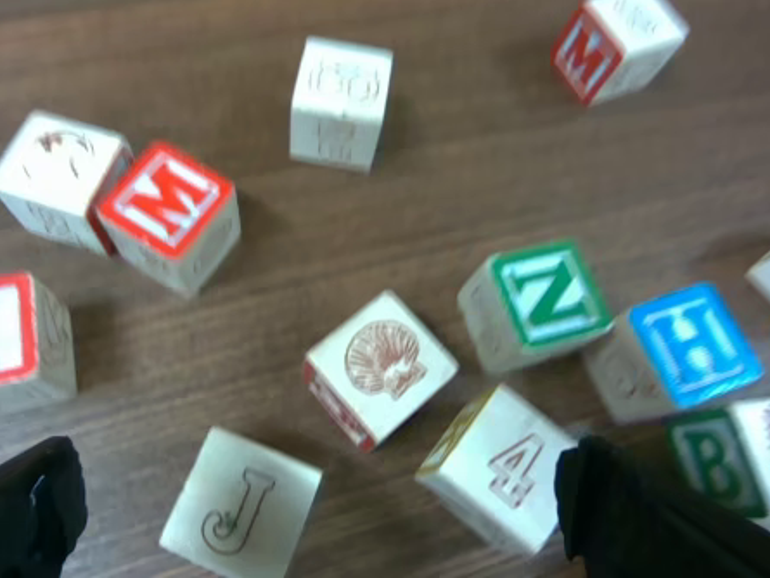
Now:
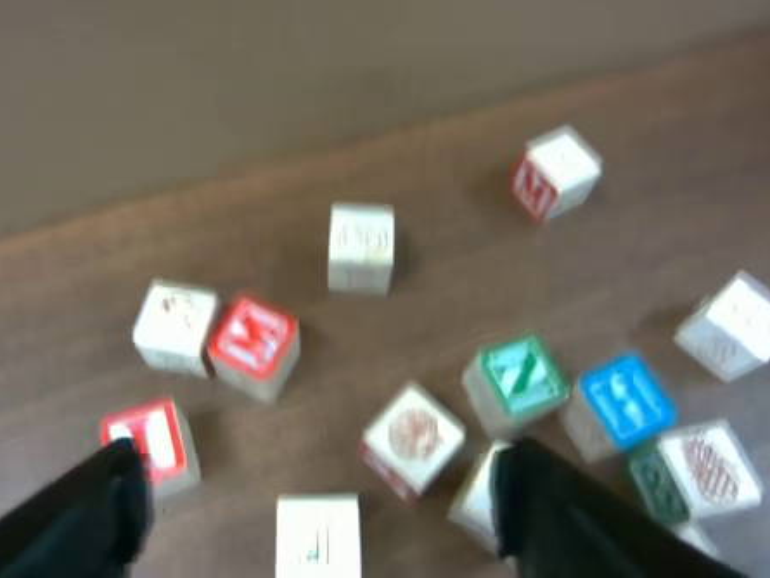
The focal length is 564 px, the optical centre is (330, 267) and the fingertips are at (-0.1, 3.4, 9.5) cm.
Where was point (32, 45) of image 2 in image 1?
out of view
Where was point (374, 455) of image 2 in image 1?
[324, 383]
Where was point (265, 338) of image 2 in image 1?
[184, 203]
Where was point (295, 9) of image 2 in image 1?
out of view
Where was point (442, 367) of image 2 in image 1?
[433, 276]
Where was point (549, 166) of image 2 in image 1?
[615, 23]
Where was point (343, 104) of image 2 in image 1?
out of view
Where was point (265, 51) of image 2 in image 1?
out of view
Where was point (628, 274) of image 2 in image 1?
[696, 186]
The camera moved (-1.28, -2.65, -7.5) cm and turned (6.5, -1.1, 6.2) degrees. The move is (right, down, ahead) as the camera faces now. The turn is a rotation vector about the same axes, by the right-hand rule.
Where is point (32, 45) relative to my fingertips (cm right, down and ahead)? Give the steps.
Match in image 1: out of view, so can't triangulate
Depth ~ 22.7 cm
Right of the camera ~ -12.2 cm
Down from the camera ~ -9.1 cm
From the fingertips = (right, down, depth) - fingertips = (-12.2, -9.1, 22.7) - (-0.1, 3.4, 9.5) = (-12.1, -12.5, 13.2) cm
Would closing now pinch that exact spot? no
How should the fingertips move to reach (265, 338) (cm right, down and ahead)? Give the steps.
Match in image 1: (184, 203)
Lens distortion: small
Without the rotation = (184, 203) rotated by (-6.5, 1.1, -6.2) degrees = (194, 283)
Parallax in x = 194 - 265 = -71 px
Pixels from centre = 194 - 330 = -136 px
Depth = (focal length * move right - pixels from centre * move ahead) / parallax = (564 * (-1.28) - (-136) * (-7.5)) / (-71) = (-721.92 - 1020) / (-71) = -1741.92 / (-71) = 24.5 cm
Right of the camera = (x - centre x) * depth / focal length = (265 - 330) * 24.5 / 564 = -2.8 cm
Down from the camera = (y - centre y) * depth / focal length = (338 - 267) * 24.5 / 564 = 3.1 cm
From the fingertips = (right, down, depth) - fingertips = (-2.8, 3.1, 24.5) - (-0.1, 3.4, 9.5) = (-2.7, -0.3, 15.0) cm
Would closing now pinch that exact spot? no
